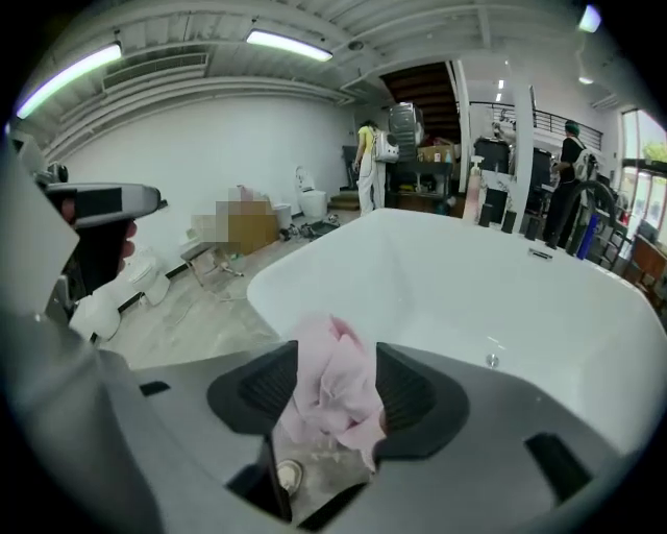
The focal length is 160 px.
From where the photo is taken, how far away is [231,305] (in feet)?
3.932

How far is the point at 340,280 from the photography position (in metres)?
0.532

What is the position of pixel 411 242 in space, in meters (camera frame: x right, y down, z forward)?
(0.331, -0.111, 0.667)

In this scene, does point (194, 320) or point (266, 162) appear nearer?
point (194, 320)

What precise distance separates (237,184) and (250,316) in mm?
2295

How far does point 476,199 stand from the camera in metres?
0.434

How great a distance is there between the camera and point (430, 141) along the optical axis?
2.050 meters

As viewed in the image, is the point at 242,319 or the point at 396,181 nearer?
the point at 242,319

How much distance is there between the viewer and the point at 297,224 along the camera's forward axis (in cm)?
284.6

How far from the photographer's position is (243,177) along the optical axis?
2207 mm

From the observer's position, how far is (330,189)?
3677 millimetres

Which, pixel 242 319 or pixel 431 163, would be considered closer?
pixel 242 319

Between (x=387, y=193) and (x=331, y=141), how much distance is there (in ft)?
6.864

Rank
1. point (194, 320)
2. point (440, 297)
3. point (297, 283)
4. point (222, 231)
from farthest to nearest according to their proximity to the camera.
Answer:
point (222, 231) → point (194, 320) → point (440, 297) → point (297, 283)

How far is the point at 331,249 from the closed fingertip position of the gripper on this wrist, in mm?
437

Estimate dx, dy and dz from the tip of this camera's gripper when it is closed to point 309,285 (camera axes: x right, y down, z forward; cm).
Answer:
(-7.7, 0.1, 34.7)

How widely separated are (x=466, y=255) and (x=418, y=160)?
2.513 m

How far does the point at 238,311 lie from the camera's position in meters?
1.133

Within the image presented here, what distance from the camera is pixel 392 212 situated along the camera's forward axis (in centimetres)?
71.7

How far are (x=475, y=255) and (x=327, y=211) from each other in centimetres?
314.7

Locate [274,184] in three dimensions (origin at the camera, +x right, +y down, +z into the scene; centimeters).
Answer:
(-118.5, -156.0, 264.1)

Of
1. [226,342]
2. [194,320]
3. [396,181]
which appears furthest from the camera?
[396,181]

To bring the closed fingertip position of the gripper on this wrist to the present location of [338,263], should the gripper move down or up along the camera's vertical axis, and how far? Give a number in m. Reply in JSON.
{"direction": "up", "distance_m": 0.065}

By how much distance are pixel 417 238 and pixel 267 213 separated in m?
2.006

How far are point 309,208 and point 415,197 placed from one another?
6.519 ft

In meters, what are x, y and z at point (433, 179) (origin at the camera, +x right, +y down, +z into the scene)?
(1.757, -1.607, 2.422)

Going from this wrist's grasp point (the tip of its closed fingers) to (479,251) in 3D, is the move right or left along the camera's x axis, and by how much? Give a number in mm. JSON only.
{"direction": "right", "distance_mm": 549}
